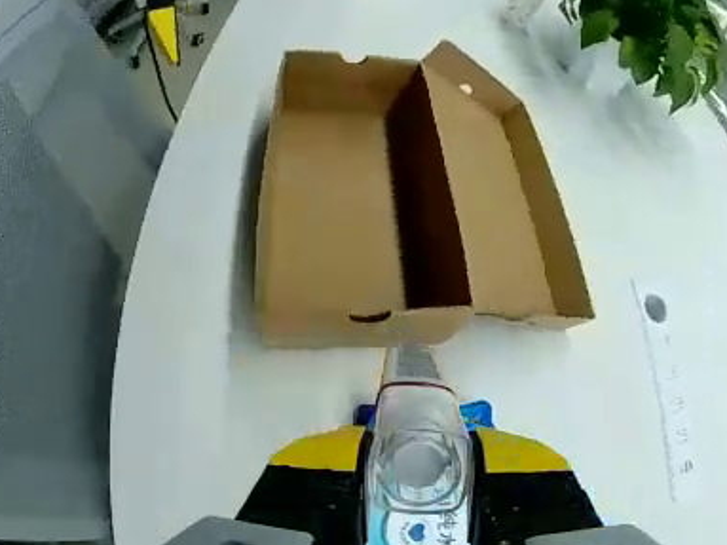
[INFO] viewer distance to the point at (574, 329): 38.3 centimeters
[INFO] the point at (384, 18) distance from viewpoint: 58.3 centimeters
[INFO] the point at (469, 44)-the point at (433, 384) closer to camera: the point at (433, 384)
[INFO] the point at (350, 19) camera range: 56.6 centimeters
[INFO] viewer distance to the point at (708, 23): 35.0 centimeters
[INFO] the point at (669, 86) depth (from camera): 45.3 centimeters
